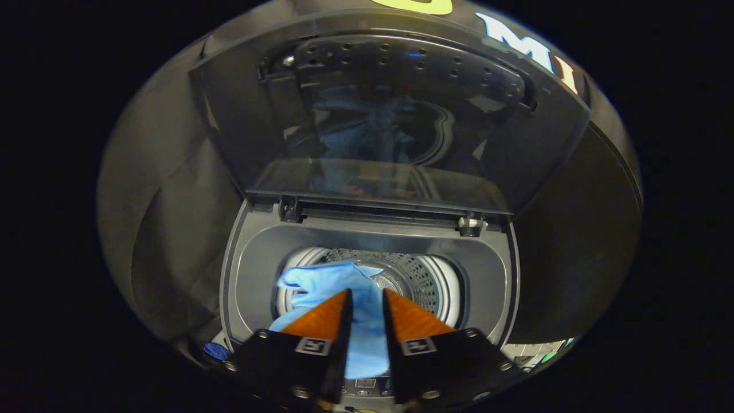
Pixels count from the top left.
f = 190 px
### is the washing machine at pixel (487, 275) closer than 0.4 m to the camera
yes

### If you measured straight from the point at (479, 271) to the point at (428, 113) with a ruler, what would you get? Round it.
0.23 m

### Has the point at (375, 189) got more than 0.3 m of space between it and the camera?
no

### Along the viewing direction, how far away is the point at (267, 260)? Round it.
0.21 m

